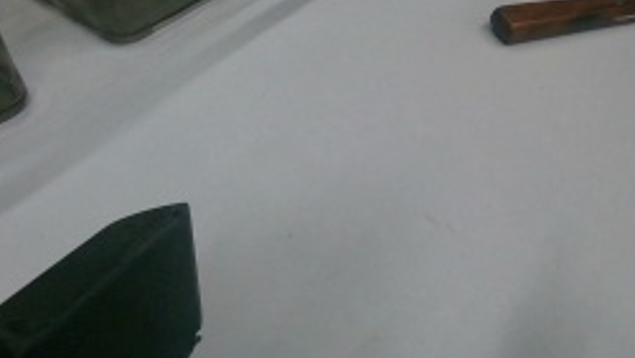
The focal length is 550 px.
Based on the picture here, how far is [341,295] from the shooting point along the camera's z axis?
0.493 feet

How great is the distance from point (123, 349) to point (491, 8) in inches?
8.70

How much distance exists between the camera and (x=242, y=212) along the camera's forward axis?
169 millimetres

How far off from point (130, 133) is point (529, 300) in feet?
0.444

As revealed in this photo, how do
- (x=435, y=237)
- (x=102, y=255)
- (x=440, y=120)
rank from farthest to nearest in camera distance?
(x=440, y=120) → (x=435, y=237) → (x=102, y=255)

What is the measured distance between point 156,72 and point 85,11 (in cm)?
3.5

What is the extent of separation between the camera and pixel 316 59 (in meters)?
0.215

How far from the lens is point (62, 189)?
17.6 cm

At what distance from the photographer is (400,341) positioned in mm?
141

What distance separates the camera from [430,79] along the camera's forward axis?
0.684 ft

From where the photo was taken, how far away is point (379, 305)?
14.8 centimetres

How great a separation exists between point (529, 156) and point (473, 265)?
2.01 inches

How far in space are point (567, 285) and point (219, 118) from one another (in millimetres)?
125

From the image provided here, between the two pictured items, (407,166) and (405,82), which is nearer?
(407,166)

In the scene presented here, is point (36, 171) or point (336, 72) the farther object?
point (336, 72)

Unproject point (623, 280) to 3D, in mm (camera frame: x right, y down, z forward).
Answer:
(90, 30, 151)

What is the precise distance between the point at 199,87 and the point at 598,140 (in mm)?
145

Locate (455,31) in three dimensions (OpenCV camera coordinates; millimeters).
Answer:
(59, -63, 229)

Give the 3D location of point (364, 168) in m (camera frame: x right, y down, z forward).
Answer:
(0.016, -0.003, 0.180)

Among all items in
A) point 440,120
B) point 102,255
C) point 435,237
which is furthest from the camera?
point 440,120

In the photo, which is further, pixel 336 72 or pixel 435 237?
pixel 336 72

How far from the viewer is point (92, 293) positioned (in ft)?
0.216

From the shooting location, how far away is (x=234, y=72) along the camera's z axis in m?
0.211
